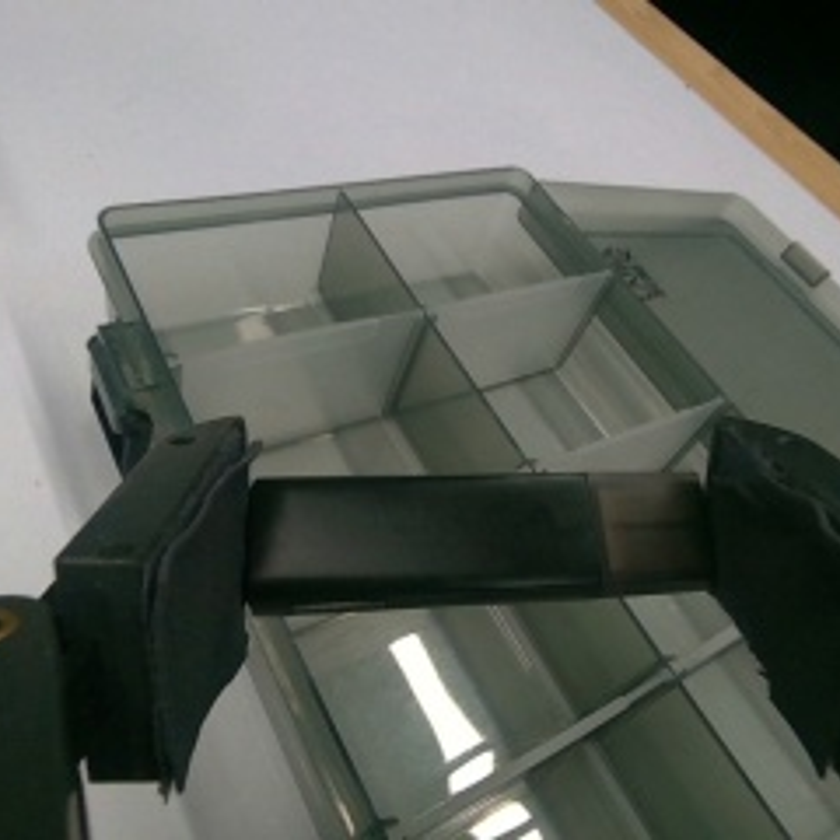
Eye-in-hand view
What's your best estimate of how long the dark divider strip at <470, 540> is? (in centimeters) About 5.1 cm
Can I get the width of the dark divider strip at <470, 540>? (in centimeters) About 1.4 cm
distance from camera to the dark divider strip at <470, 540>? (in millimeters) About 85 mm
